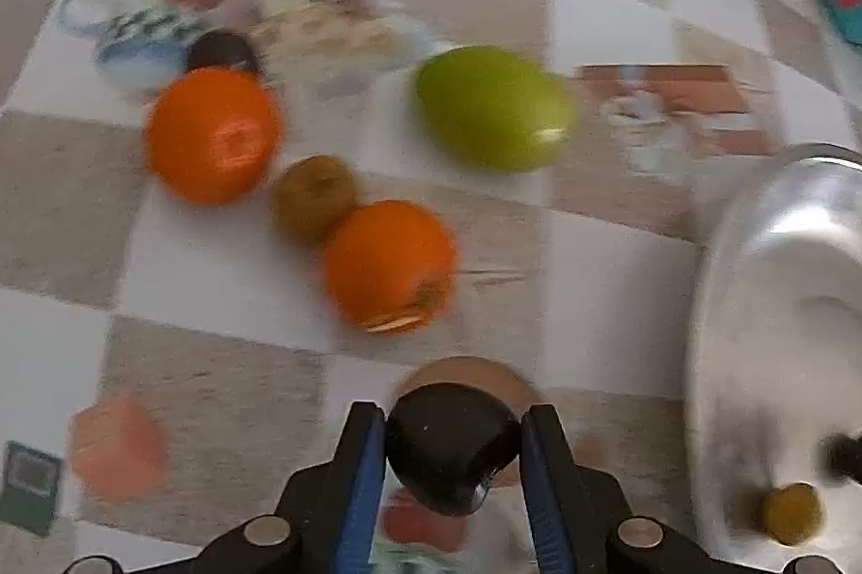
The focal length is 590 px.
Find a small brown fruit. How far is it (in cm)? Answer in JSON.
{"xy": [315, 191], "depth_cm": 16.0}
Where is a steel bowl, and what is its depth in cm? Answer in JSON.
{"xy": [829, 283], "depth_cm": 23.6}
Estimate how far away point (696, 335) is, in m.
0.169
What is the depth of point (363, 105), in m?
0.199
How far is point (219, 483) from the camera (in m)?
0.149
